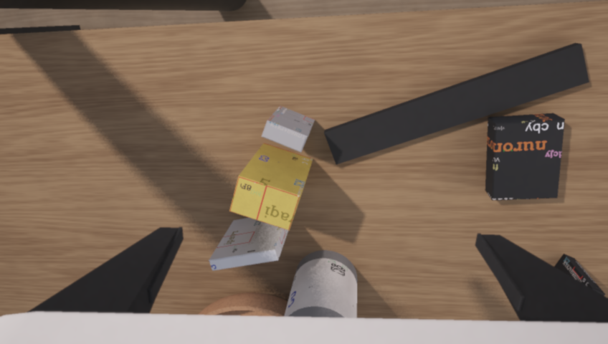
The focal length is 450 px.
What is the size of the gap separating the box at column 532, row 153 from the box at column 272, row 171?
143 millimetres
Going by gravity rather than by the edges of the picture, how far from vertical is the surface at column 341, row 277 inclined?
0°
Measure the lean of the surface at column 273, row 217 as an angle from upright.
90°
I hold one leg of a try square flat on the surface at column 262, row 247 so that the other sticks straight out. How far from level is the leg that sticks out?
0°
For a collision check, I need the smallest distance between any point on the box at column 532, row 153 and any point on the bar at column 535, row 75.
4 millimetres
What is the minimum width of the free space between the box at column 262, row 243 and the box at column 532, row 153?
169 millimetres
